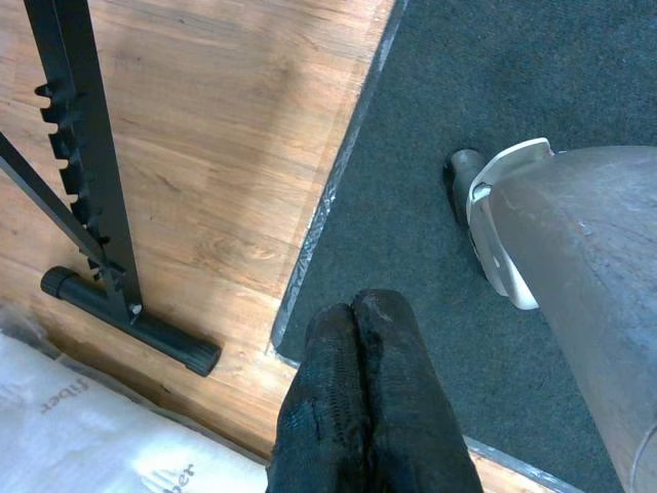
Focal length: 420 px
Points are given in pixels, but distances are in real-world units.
need distance pixel x=334, y=91 to pixel x=202, y=141
Tell me briefly.
Roughly 24.7 centimetres in a straight line.
Tell me by how much pixel x=202, y=141 is farther from the camera than pixel x=604, y=79. Tell me briefly.
by 12.3 centimetres
What is the depth value of pixel x=334, y=91? Tell me briefly.
Around 69.5 centimetres.
What distance is there between pixel x=357, y=222 and pixel x=200, y=69? Tell me briefly.
It's about 38.2 centimetres.
Does pixel x=357, y=222 sit beyond the 89 centimetres mark from the camera?
no
